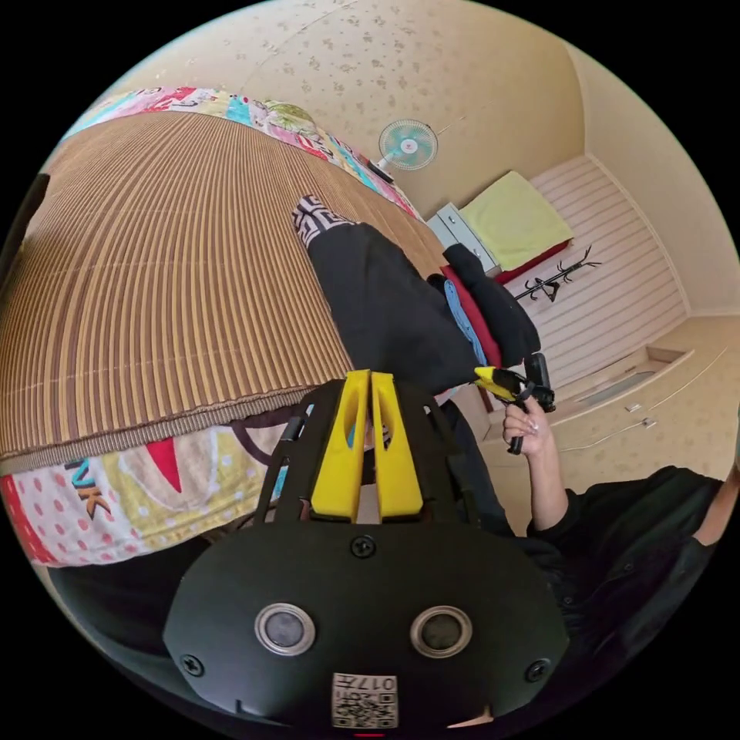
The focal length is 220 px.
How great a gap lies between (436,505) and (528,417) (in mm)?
345

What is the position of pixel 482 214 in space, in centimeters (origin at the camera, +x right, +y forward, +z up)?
(121.6, 183.2, 181.6)

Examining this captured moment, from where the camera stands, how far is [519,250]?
1749 mm

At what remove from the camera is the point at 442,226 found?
2.007 metres

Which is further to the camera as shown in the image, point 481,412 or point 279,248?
point 481,412

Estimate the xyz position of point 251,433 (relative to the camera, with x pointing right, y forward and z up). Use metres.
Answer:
(-0.103, 0.164, -0.047)

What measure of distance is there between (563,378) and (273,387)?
2957 mm

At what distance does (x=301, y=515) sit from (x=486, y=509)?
0.464m

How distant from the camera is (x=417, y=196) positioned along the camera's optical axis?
5.742 feet

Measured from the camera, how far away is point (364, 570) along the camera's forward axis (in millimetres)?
40

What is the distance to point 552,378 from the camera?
2074 millimetres

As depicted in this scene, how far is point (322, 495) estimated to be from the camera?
6.4cm

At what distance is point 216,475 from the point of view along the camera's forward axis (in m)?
0.135

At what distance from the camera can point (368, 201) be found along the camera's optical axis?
0.655 m

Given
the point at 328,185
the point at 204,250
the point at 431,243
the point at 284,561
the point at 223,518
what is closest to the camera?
the point at 284,561

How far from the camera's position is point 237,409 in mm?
162

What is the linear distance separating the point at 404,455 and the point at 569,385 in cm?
298.5

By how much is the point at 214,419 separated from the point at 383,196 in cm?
119.9

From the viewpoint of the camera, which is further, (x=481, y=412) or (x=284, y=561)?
(x=481, y=412)

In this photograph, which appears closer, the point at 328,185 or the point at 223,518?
the point at 223,518

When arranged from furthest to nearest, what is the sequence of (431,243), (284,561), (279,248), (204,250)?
(431,243)
(279,248)
(204,250)
(284,561)

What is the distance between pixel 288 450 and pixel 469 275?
0.682 m

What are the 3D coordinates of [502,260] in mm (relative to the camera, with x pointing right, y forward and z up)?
(1374, 1888, 1251)
